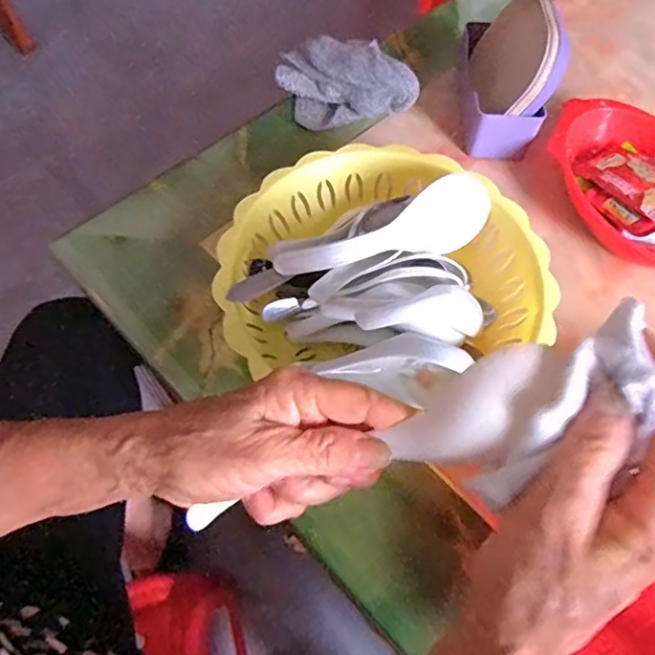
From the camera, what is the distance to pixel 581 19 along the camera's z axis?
68.2cm

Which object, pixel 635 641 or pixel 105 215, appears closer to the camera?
pixel 635 641

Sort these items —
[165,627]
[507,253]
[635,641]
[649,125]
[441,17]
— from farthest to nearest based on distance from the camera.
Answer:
[441,17] > [165,627] > [649,125] > [507,253] > [635,641]

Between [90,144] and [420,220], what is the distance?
1428 millimetres

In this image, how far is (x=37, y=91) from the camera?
1.47 m

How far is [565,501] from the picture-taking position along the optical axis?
0.22 metres

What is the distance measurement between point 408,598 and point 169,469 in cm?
20.8

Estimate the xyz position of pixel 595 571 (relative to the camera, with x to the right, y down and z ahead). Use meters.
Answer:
(0.098, 0.087, 0.222)

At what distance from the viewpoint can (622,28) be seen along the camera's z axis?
677mm

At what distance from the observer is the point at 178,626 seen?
2.004 ft

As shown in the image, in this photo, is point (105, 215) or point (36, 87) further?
point (36, 87)

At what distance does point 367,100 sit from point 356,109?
0.68 inches

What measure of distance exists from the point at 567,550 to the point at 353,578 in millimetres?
220

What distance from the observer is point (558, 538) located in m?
0.22

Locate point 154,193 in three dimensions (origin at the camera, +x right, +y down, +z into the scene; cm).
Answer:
(-16.4, -12.9, 54.6)

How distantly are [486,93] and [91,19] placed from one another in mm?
1491

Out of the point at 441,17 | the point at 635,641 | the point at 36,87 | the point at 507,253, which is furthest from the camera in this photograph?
the point at 36,87

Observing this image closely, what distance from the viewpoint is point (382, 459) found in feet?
0.90

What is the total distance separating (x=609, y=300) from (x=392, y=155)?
0.23 m

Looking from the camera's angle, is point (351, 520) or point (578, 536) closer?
point (578, 536)

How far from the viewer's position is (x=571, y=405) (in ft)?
0.77

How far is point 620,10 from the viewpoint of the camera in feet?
2.26

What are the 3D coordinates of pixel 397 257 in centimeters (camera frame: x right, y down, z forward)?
(5.7, -5.8, 46.0)
